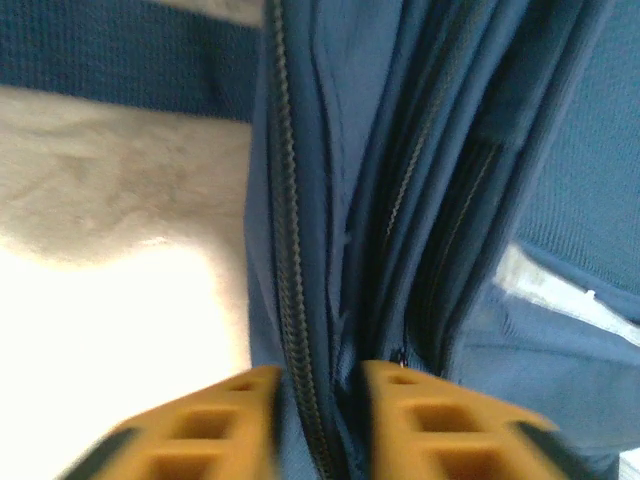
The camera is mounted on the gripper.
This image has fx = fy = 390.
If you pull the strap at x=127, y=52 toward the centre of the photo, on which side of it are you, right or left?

right

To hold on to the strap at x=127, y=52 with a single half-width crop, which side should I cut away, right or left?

right

